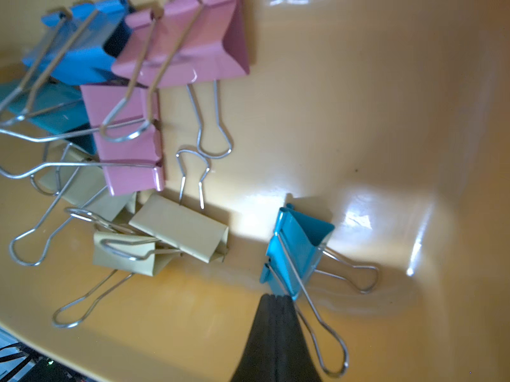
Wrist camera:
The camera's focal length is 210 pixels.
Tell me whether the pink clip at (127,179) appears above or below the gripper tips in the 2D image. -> In the 2D image, the pink clip at (127,179) is above the gripper tips.
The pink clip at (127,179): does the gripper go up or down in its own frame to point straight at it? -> For pointing at the pink clip at (127,179), the required vertical shift in gripper coordinates is up.
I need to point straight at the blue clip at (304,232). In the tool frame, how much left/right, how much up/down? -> It's 1.6 cm to the right and 2.6 cm up in the gripper's frame.
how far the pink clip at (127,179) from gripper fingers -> 9.7 cm in a straight line.
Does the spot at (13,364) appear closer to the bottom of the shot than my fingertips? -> Yes.
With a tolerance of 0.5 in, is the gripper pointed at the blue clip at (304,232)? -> No
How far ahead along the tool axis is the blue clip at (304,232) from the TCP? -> The blue clip at (304,232) is 1.7 cm ahead.
